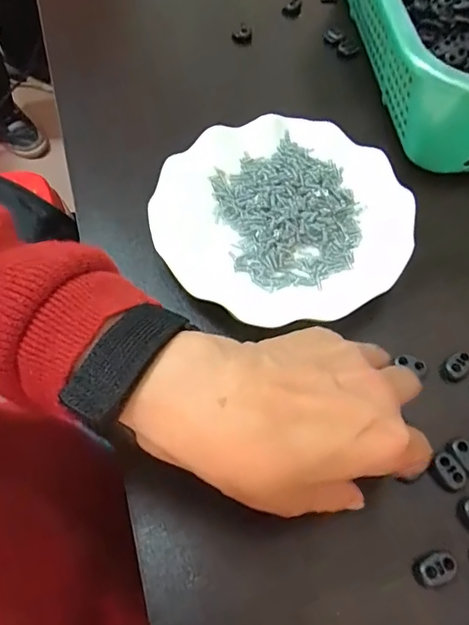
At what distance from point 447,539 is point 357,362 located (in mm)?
132

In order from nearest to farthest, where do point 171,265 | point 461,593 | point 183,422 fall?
1. point 183,422
2. point 461,593
3. point 171,265

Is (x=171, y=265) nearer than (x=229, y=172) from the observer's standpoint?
Yes

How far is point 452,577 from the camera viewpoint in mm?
241

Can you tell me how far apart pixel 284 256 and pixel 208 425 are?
18.6cm

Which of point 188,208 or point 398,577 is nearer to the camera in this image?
point 398,577

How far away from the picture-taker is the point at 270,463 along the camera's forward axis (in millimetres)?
178

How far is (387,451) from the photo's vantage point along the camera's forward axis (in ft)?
0.61

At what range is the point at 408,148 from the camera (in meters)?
0.38

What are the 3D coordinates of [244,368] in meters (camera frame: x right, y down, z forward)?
(0.004, 0.022, 0.186)

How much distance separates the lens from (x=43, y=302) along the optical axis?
0.18m

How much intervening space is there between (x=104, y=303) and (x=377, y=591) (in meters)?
0.20

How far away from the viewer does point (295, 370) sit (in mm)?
191

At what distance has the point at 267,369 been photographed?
188 mm

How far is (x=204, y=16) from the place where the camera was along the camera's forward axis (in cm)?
74.1

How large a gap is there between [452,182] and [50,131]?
1655mm

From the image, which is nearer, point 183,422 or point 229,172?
point 183,422

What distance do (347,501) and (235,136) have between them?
0.28 metres

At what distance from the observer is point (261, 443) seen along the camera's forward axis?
0.582 ft

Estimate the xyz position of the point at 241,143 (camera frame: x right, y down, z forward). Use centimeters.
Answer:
(0.6, -13.3, 37.8)

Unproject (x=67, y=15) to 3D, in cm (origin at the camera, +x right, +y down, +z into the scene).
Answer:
(-24.7, -44.0, 71.1)

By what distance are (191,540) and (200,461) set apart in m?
0.10

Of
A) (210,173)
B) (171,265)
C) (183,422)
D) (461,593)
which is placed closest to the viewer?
(183,422)
